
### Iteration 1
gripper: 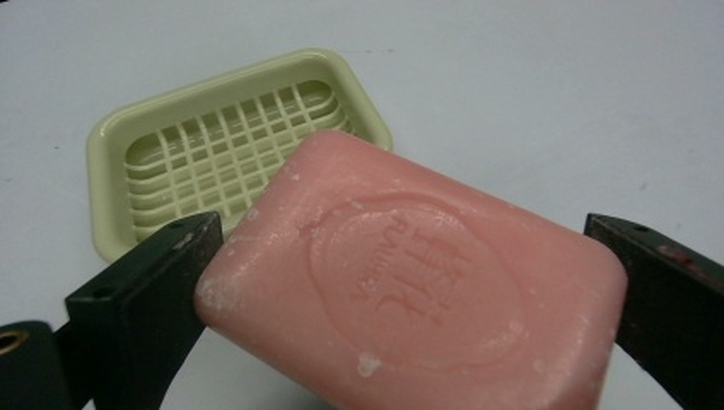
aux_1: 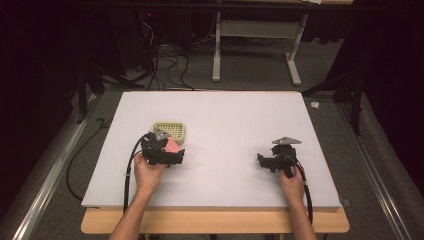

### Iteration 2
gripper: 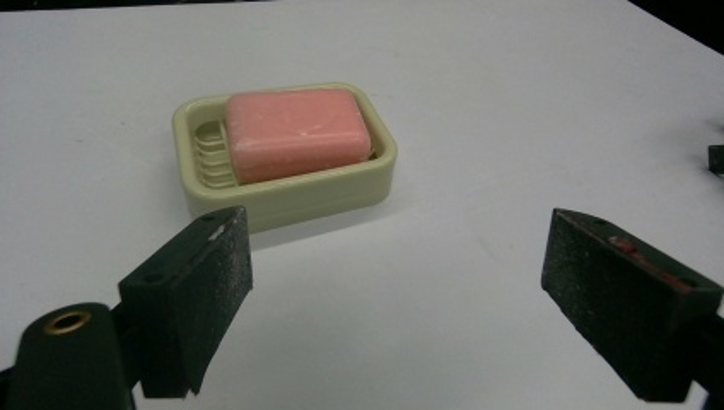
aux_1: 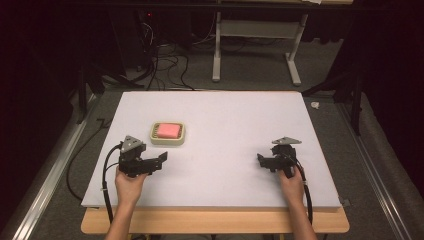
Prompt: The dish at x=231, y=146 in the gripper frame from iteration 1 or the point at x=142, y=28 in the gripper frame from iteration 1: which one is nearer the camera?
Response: dish at x=231, y=146 in the gripper frame from iteration 1

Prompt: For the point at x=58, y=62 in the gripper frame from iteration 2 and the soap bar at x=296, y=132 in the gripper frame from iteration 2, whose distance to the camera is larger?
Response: point at x=58, y=62 in the gripper frame from iteration 2

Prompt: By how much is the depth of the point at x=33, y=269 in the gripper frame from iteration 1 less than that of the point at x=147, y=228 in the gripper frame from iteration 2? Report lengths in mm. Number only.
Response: 36

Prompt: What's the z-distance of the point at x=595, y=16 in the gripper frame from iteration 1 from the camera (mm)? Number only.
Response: 236

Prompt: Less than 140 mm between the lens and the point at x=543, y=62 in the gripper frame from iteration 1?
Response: no

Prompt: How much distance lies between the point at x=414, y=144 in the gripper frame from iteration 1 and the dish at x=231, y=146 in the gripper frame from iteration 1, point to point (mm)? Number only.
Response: 90

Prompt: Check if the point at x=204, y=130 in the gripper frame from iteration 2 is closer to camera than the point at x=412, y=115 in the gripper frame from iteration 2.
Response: yes

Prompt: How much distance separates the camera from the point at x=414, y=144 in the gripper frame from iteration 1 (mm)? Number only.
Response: 191

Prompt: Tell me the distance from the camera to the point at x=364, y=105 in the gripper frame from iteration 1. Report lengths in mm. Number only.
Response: 162

